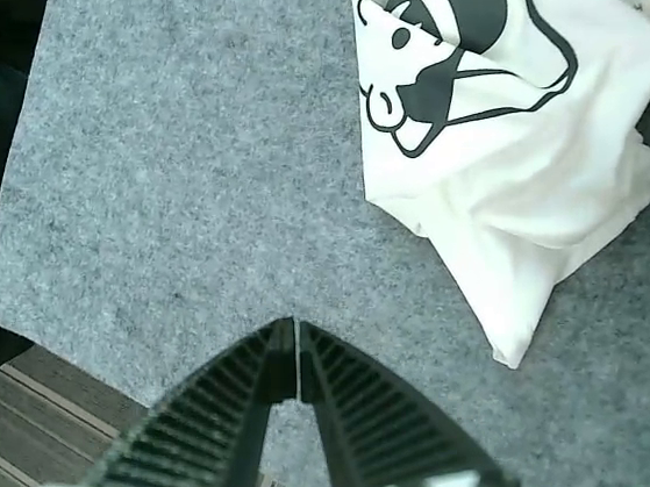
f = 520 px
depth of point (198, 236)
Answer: It's roughly 12.7 inches from the lens.
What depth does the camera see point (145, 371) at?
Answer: Maybe 13.3 inches.
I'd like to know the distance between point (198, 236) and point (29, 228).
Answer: Approximately 5.3 inches.
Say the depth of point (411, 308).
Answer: It's about 11.1 inches away.
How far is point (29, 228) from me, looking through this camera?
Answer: That's 14.4 inches.
